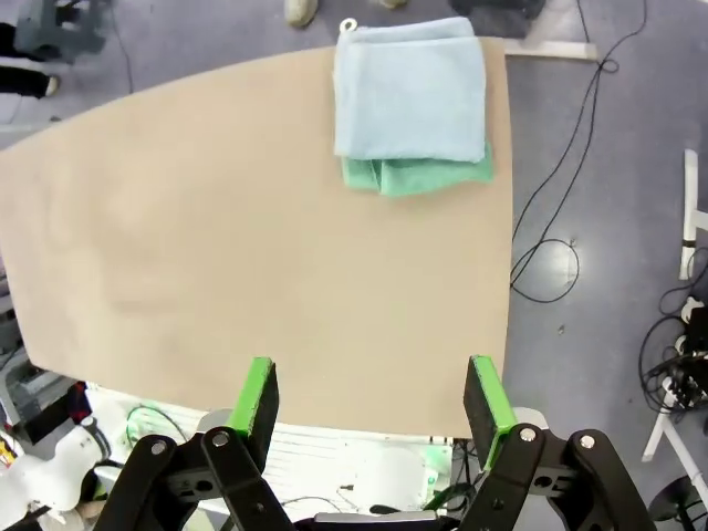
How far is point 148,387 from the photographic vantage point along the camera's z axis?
742mm

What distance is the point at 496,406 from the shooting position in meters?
0.109

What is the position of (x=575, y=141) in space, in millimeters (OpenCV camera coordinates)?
(778, -468, 1216)

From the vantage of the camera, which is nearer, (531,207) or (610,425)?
(531,207)

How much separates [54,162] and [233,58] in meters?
0.975

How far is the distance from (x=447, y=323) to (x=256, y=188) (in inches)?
13.39

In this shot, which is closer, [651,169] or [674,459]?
[651,169]

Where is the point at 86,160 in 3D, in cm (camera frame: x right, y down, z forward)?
(-51.8, -21.7, 63.2)

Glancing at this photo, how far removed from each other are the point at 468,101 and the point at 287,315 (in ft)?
1.327

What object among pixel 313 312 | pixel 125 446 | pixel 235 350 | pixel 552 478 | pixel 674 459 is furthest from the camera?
pixel 674 459

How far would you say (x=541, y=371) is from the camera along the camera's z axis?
146.9 cm

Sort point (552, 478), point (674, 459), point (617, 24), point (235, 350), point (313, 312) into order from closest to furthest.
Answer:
1. point (552, 478)
2. point (313, 312)
3. point (235, 350)
4. point (617, 24)
5. point (674, 459)

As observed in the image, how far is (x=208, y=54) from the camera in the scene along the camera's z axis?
1405 millimetres

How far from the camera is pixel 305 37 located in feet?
4.301

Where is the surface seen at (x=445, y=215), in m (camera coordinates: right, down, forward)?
(0.120, -0.078, 0.522)

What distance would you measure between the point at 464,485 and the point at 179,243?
30.32 inches

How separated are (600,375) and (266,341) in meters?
1.433

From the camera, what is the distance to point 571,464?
0.284 feet

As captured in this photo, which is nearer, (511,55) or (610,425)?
(511,55)

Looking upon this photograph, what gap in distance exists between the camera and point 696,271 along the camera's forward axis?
1195 mm

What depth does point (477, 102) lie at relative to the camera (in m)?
0.426

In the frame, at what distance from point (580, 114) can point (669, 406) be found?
131.4cm

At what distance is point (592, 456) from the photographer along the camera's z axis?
8.3 centimetres
